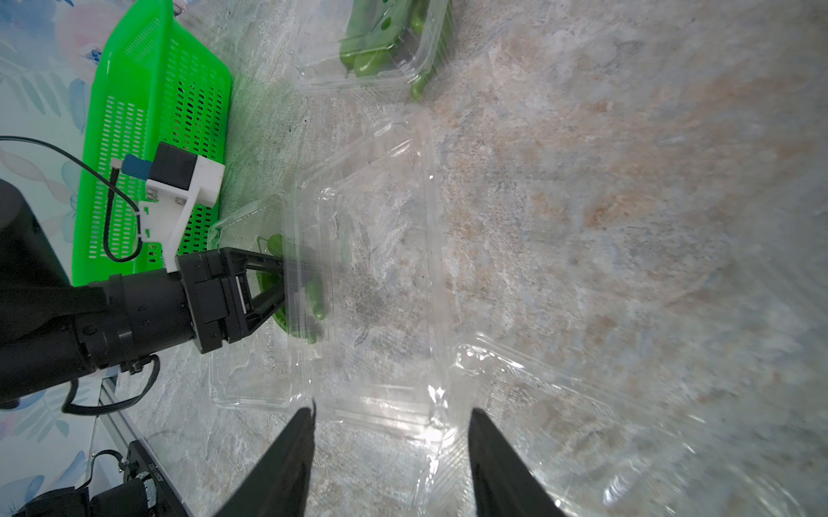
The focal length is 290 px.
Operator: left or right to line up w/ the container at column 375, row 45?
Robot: Left.
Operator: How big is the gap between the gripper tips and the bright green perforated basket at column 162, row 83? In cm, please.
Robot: 41.7 centimetres.
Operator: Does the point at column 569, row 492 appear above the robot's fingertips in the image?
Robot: No.
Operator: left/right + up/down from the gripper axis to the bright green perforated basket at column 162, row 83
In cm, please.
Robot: Left: 26.3 centimetres and up: 10.7 centimetres.
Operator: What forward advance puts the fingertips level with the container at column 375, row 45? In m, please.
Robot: 0.204 metres.
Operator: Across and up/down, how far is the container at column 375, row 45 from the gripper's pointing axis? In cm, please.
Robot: Left: 1.8 centimetres and up: 12.5 centimetres.
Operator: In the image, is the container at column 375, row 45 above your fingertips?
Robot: Yes.
